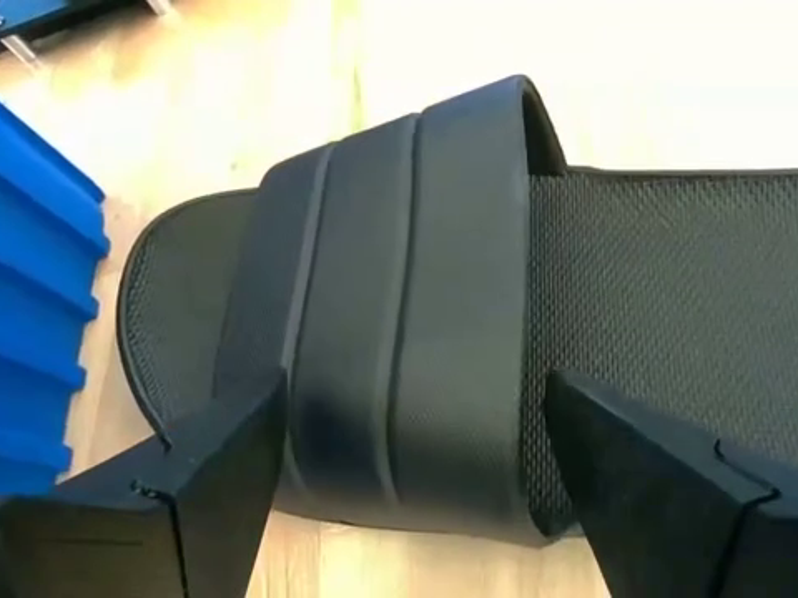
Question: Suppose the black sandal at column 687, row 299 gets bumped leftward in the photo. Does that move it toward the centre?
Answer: yes

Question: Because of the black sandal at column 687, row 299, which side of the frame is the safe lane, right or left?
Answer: left

